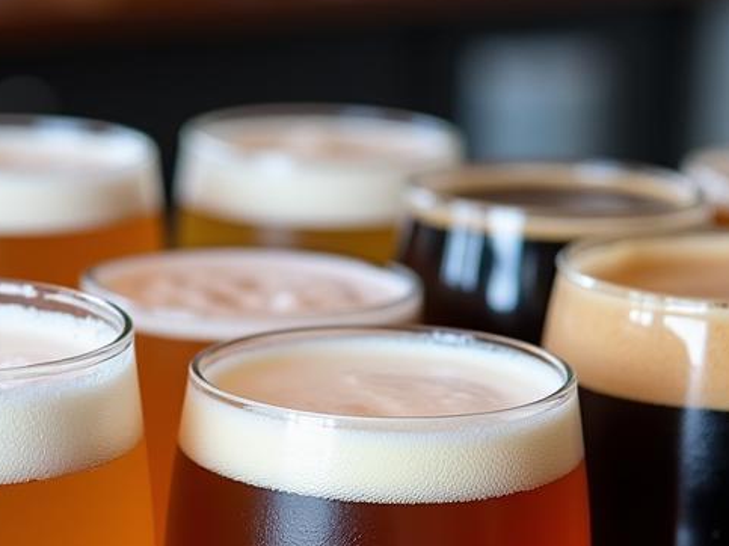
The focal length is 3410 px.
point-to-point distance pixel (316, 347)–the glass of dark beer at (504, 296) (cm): 14.4
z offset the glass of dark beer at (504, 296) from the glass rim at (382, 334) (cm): 13.1
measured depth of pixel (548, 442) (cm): 61.6
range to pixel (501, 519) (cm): 60.9
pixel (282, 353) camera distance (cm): 65.8
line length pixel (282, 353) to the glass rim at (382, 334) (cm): 2.0
